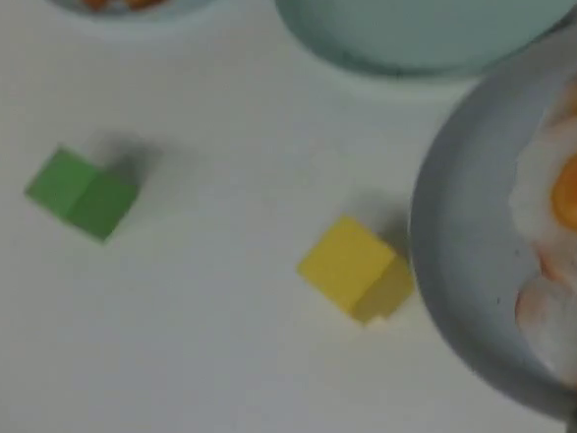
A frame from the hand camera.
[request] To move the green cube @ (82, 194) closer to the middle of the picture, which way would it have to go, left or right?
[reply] right
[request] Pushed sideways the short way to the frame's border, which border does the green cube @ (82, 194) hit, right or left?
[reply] left
